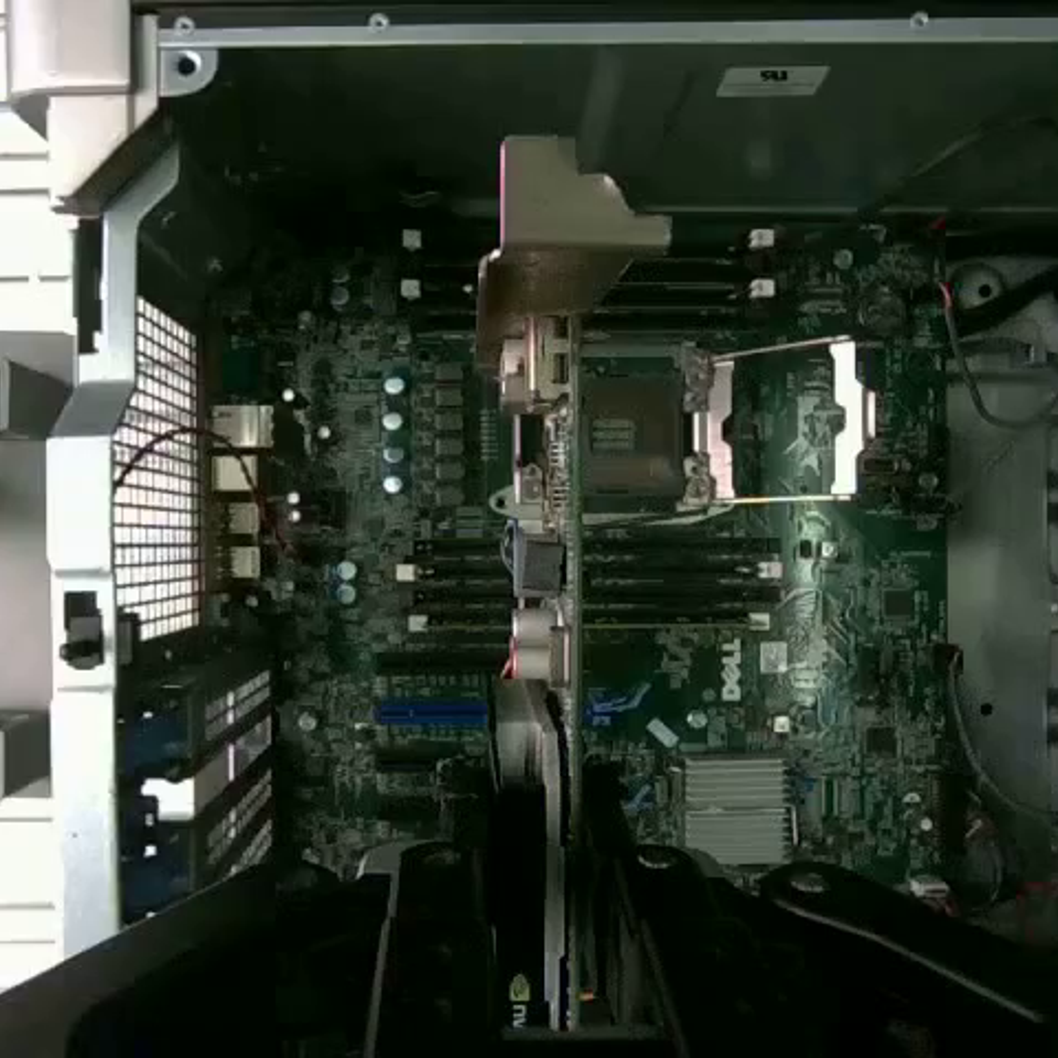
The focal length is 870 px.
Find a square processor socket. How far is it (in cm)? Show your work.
Location: (631, 413)
Edge pixels: (632, 378), (635, 497)
Size in the image = sqrt((635 - 632)**2 + (497 - 378)**2) = 119 px
Actual size ~ 5.0 cm
Depth = focal length * actual size / size in the image = 870 * 5.0 / 119 = 36.6 cm
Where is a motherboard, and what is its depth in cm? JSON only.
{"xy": [763, 452], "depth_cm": 36.3}
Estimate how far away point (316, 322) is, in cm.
36.5
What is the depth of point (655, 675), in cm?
36.5
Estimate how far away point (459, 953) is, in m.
0.09
